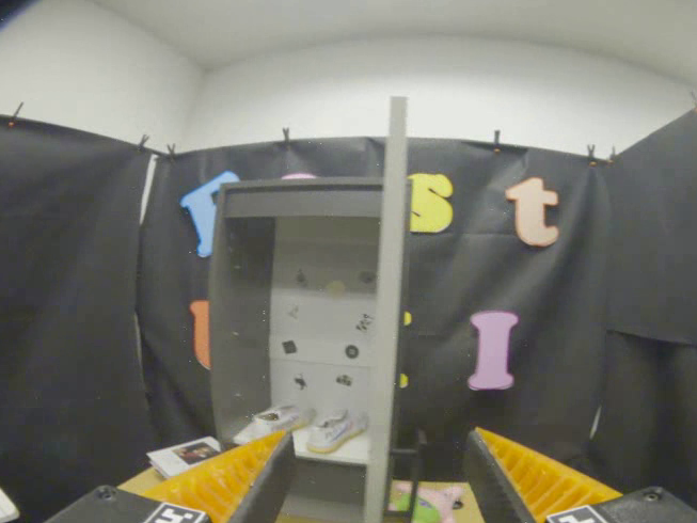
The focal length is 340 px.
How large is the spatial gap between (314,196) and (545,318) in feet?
2.750

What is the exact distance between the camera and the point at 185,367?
3.783ft

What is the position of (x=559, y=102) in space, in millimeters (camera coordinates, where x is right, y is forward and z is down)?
(913, 1168, -868)

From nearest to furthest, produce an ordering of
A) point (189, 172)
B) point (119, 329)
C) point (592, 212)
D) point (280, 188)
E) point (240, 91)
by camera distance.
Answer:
1. point (280, 188)
2. point (592, 212)
3. point (119, 329)
4. point (189, 172)
5. point (240, 91)

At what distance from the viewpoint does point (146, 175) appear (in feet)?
4.113

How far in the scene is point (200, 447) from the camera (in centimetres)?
89.1

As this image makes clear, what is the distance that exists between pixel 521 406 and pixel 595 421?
30.7 centimetres

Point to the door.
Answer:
(385,341)

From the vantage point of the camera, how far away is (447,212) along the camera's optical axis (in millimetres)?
1070

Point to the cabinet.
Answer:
[282, 202]

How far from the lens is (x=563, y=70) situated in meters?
1.186

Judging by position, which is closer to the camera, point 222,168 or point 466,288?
point 466,288

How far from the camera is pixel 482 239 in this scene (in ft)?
3.404

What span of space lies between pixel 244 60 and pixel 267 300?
1945 millimetres

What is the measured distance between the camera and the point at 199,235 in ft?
4.105

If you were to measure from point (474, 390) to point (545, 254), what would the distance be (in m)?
0.563

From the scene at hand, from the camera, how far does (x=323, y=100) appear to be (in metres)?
1.541

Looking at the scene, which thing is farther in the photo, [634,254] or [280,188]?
[634,254]

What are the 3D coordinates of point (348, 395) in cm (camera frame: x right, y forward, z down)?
(-0.5, 83.6, 39.9)
